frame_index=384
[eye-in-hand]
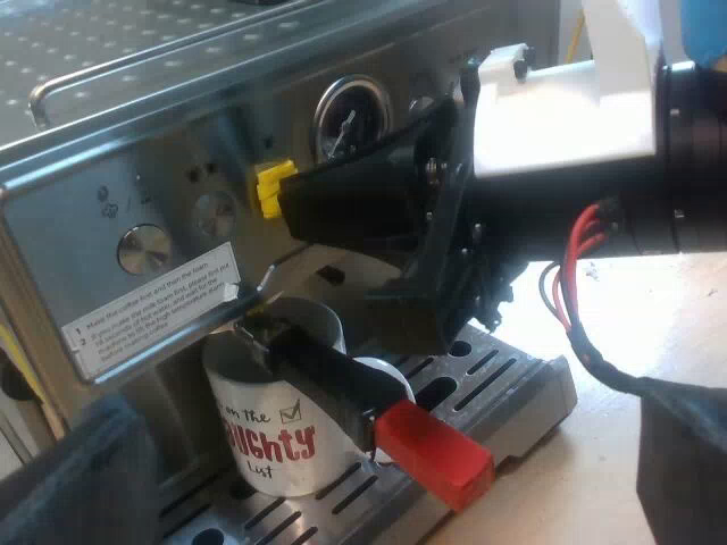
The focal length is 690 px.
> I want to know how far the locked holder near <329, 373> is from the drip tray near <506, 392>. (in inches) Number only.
8.4
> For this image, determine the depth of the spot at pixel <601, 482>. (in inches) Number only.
18.7
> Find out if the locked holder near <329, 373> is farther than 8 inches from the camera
yep
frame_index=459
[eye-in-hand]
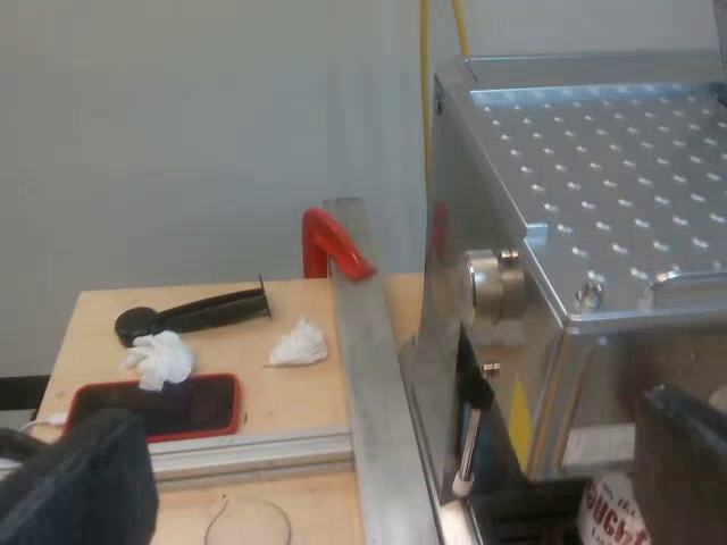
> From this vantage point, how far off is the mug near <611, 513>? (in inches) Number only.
17.1
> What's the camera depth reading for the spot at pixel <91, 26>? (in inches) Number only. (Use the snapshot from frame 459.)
38.3
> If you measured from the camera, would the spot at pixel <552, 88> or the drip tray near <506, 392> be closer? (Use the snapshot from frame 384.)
spot at pixel <552, 88>
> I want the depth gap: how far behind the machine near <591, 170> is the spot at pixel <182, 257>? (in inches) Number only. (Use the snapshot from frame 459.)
35.3
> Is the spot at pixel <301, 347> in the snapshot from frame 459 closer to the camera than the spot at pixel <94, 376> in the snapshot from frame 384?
nope
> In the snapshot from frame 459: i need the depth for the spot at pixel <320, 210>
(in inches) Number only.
30.0
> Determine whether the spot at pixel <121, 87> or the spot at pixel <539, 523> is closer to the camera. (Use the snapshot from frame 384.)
spot at pixel <121, 87>
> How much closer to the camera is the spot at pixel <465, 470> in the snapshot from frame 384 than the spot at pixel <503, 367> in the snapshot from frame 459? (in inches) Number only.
3.2
